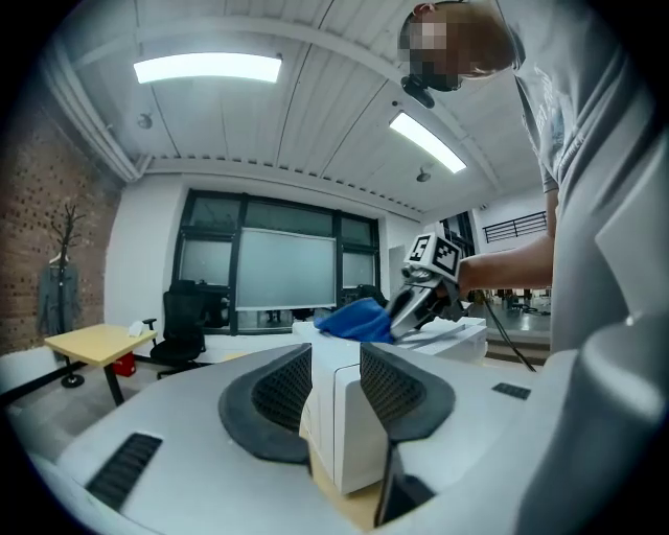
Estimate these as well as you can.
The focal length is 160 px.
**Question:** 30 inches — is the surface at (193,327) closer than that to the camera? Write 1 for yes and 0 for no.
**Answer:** 0

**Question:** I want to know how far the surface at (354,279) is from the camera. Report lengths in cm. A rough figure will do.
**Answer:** 304 centimetres.

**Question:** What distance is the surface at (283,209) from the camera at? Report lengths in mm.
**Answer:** 2682 millimetres.

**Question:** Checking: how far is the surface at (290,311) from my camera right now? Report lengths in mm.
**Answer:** 2499 millimetres.

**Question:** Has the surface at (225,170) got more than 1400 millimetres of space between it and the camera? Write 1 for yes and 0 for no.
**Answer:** 1

